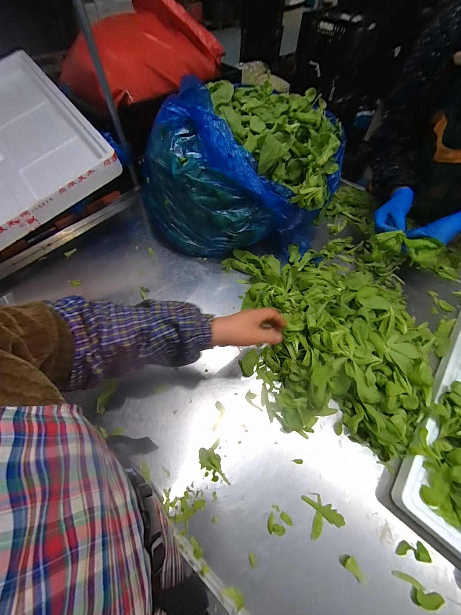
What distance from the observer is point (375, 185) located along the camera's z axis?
693 millimetres

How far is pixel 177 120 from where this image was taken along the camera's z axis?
1.771 feet

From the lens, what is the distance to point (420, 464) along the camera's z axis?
0.406 meters

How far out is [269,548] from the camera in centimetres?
36.9

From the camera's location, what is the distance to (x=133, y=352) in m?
0.361

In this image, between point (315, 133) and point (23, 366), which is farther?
point (315, 133)

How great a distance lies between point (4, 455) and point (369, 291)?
0.616 metres

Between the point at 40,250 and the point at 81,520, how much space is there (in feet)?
2.396

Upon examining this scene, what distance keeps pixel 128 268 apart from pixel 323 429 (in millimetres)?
621

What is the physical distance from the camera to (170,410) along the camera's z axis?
47.1cm

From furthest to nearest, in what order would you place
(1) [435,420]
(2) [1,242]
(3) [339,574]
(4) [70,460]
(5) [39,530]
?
(2) [1,242]
(1) [435,420]
(3) [339,574]
(4) [70,460]
(5) [39,530]

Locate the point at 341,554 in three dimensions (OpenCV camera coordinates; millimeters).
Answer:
(172, 381, 369)

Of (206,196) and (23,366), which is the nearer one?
(23,366)

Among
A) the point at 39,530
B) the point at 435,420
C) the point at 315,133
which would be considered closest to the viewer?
the point at 39,530

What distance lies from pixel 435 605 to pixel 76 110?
48.37 inches

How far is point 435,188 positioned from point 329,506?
0.752m

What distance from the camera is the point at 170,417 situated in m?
0.466

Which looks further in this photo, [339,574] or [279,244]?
[279,244]

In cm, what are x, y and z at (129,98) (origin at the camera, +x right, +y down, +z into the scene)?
(-27.4, -56.8, 66.9)

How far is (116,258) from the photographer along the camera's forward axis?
2.306 feet

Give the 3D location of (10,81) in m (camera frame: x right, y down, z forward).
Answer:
(-0.688, -0.706, 0.772)

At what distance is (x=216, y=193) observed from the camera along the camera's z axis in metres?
0.545

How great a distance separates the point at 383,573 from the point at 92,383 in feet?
1.738
